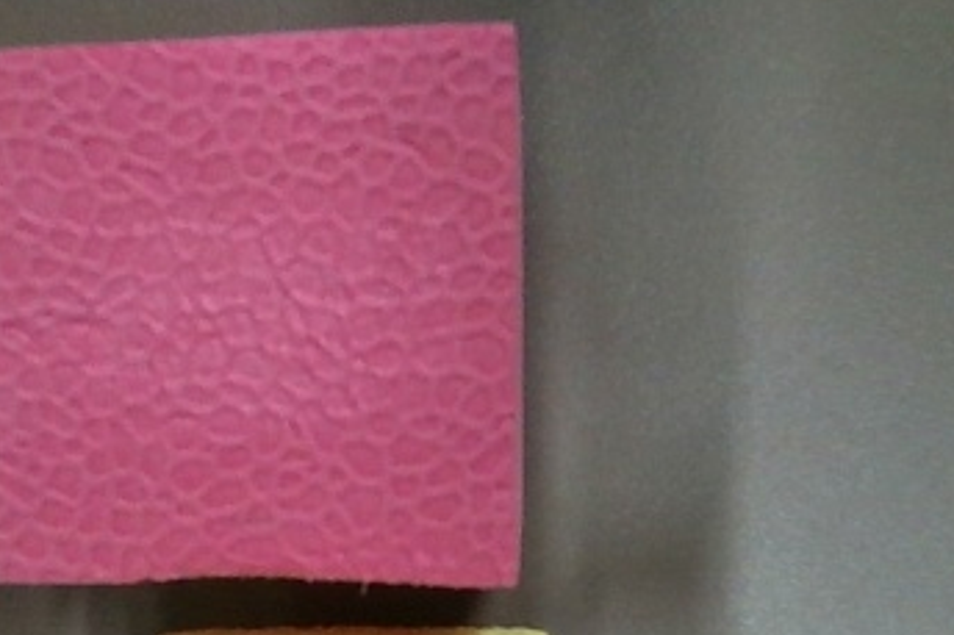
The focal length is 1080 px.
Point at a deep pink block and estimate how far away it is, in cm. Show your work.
Pixel: (248, 242)
Edge pixels: (244, 40), (244, 575)
Size in pixels = 575 - 40 = 535 px
Real size: about 6.0 cm
Distance = focal length * real size / size in pixels = 1080 * 6.0 / 535 = 12.1 cm
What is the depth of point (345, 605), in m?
0.17
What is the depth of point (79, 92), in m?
0.12
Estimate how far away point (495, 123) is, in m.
0.12
